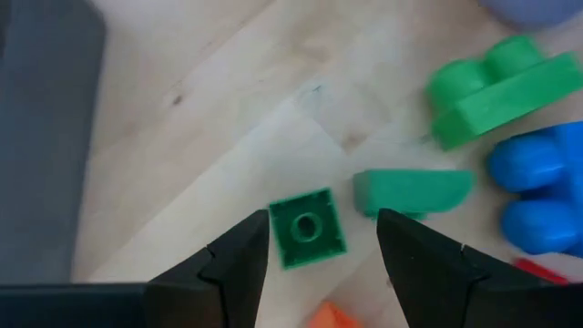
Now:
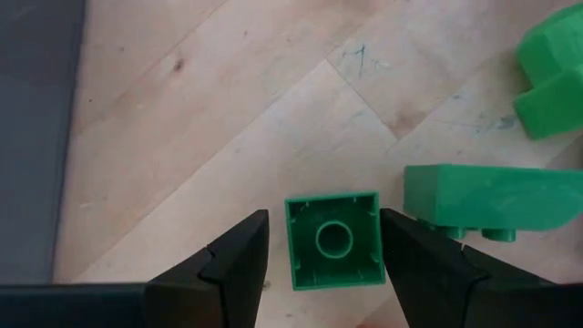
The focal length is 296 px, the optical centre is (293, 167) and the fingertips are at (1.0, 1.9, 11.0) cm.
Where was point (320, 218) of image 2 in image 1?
[295, 212]
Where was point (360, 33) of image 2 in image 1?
[316, 75]
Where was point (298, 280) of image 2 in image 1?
[285, 262]
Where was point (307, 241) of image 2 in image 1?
[285, 231]
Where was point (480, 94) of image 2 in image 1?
[405, 119]
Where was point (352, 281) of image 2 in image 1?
[321, 259]
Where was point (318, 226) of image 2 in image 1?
[293, 219]
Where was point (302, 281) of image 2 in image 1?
[288, 263]
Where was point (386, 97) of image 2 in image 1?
[337, 123]
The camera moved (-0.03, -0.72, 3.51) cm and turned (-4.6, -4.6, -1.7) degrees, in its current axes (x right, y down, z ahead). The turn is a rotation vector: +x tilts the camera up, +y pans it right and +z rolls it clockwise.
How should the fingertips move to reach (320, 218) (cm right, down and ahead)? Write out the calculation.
Same point in image 1: (295, 212)
Lens distortion: small
Corrected for the turn = (295, 212) rotated by (4.6, 4.6, 1.7) degrees = (318, 188)
Parallax in y = 188 - 218 = -30 px
Pixels from centre = 188 - 167 = 21 px
Depth = (focal length · move down - pixels from centre · move ahead) / parallax = (296 · (-0.72) - 21 · 3.51) / (-30) = (-213.12 - 73.71) / (-30) = -286.83 / (-30) = 9.6 cm
Right of the camera = (x - centre x) · depth / focal length = (320 - 293) · 9.6 / 296 = 0.9 cm
Down from the camera = (y - centre y) · depth / focal length = (218 - 167) · 9.6 / 296 = 1.7 cm
From the fingertips = (right, down, depth) - fingertips = (0.9, 1.7, 9.6) - (1.0, 1.9, 11.0) = (-0.1, -0.2, -1.4) cm
If I closed now, would that point be between the fingertips? yes
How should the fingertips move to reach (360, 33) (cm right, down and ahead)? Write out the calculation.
Same point in image 1: (316, 75)
Lens distortion: small
Corrected for the turn = (316, 75) rotated by (4.6, 4.6, 1.7) degrees = (344, 48)
Parallax in x = 344 - 360 = -16 px
Pixels from centre = 344 - 293 = 51 px
Depth = (focal length · move right - pixels from centre · move ahead) / parallax = (296 · (-0.03) - 51 · 3.51) / (-16) = (-8.88 - 179.01) / (-16) = -187.89 / (-16) = 11.7 cm
Right of the camera = (x - centre x) · depth / focal length = (360 - 293) · 11.7 / 296 = 2.6 cm
Down from the camera = (y - centre y) · depth / focal length = (33 - 167) · 11.7 / 296 = -5.3 cm
From the fingertips = (right, down, depth) - fingertips = (2.6, -5.3, 11.7) - (1.0, 1.9, 11.0) = (1.6, -7.2, 0.7) cm
If I closed now, would that point be between the fingertips? no
